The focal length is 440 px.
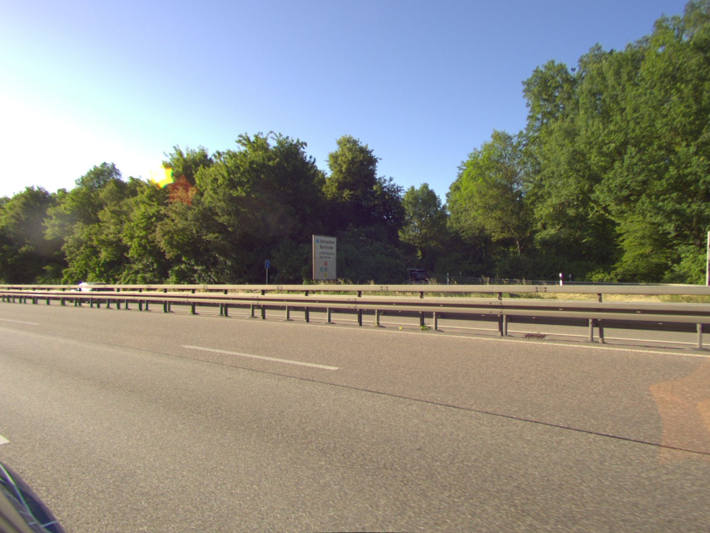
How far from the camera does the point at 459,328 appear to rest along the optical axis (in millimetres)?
14084

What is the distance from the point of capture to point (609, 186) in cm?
3557

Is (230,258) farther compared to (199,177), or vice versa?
(199,177)

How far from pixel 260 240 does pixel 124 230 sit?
20.5m

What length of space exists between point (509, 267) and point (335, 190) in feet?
64.5

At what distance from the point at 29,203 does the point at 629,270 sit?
8136cm

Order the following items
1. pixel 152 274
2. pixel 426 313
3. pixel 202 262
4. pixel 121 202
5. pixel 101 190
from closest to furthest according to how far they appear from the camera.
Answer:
pixel 426 313 → pixel 202 262 → pixel 152 274 → pixel 121 202 → pixel 101 190

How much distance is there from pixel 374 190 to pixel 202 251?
17.4 m

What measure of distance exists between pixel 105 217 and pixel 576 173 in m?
52.4

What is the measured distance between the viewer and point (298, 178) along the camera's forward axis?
40422 mm

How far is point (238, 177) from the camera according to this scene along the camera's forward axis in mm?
39866

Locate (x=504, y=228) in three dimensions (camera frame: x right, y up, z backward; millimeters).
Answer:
(17371, 4219, -50863)

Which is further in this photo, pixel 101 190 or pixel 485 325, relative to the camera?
pixel 101 190

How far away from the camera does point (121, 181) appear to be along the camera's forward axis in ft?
230

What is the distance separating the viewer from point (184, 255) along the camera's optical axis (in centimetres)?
4349

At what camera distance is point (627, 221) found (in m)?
35.2

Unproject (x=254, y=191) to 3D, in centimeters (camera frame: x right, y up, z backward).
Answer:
(-859, 631, -3829)

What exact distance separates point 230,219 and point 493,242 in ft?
105

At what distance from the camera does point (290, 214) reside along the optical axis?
126ft

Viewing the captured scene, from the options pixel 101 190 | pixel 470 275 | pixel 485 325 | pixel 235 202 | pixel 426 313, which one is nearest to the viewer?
pixel 426 313

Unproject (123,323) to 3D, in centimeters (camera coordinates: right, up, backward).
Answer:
(-758, -181, -1472)

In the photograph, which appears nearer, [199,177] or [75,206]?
[199,177]

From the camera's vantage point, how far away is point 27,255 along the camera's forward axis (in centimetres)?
6524
